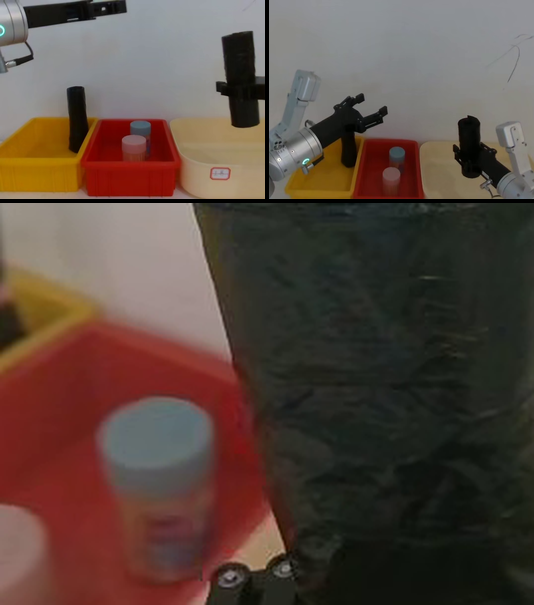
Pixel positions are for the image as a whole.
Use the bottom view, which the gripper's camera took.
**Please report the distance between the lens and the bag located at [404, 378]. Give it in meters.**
Around 0.091m

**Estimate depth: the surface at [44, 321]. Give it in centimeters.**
Around 48.6cm

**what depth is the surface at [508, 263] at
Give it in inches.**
Around 3.3in

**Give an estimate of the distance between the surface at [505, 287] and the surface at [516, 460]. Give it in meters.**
Around 0.026m

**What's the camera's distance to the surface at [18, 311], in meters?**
Around 0.458m

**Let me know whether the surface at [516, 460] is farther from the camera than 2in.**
Yes

